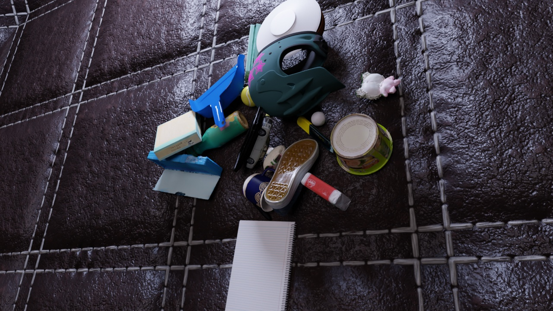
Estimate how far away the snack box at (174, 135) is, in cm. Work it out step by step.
Edge pixels: (153, 150), (200, 128)
Actual size ≈ 16.6 cm
Size in the image = √((200 - 153)² + (150 - 128)²) = 52 px
Focal length ≈ 400 px
Distance from the camera = focal length · actual size / size in the image = 400 · 16.6 / 52 = 127.7 cm
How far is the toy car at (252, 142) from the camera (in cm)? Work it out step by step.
Edge pixels: (261, 107), (235, 171)
Actual size ≈ 19.5 cm
Size in the image = √((261 - 235)² + (171 - 107)²) = 69 px
Distance from the camera = focal length · actual size / size in the image = 400 · 19.5 / 69 = 113.0 cm
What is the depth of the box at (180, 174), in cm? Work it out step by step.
Edge pixels: (147, 158), (222, 169)
Actual size ≈ 23.5 cm
Size in the image = √((222 - 147)² + (169 - 158)²) = 76 px
Distance from the camera = focal length · actual size / size in the image = 400 · 23.5 / 76 = 123.7 cm
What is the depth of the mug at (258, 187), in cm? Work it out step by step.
Edge pixels: (268, 167), (268, 212)
Actual size ≈ 12.0 cm
Size in the image = 212 - 167 = 45 px
Distance from the camera = focal length · actual size / size in the image = 400 · 12.0 / 45 = 106.7 cm
